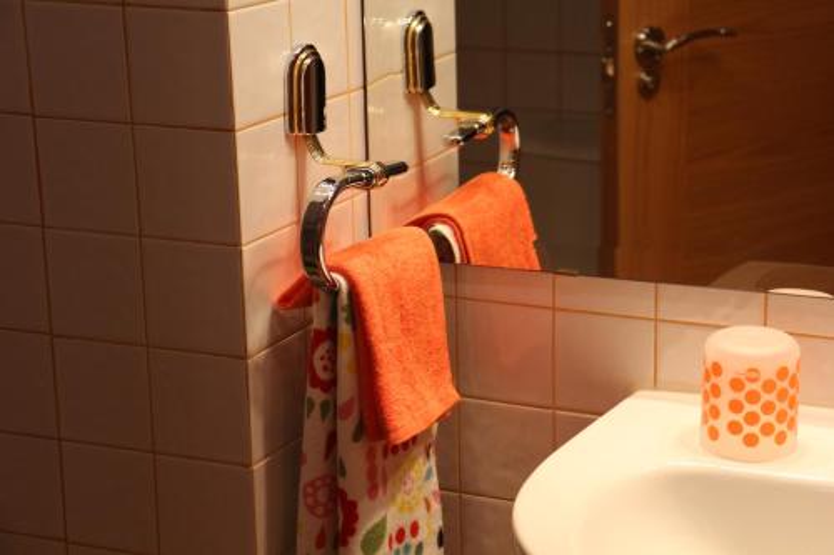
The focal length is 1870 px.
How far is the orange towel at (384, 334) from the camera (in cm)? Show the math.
Endpoints: (334, 252), (448, 411)
Physical size ≈ 17.8 cm
Apparent size = √((448 − 334)² + (411 − 252)²) = 196 px
Depth = focal length × physical size ÷ apparent size = 1870 × 17.8 ÷ 196 = 169.8 cm
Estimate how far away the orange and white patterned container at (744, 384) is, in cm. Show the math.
Endpoints: (750, 325), (750, 461)
Physical size ≈ 11.7 cm
Apparent size = 461 − 325 = 136 px
Depth = focal length × physical size ÷ apparent size = 1870 × 11.7 ÷ 136 = 160.9 cm
